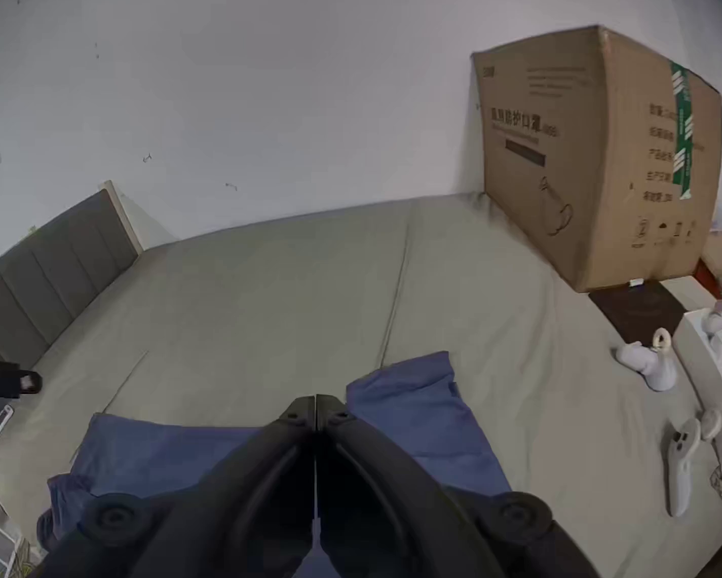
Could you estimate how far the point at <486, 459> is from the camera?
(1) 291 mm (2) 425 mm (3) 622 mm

(1)

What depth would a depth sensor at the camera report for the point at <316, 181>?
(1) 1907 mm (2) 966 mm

(2)

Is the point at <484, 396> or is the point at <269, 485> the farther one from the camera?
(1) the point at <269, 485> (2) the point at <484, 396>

(2)

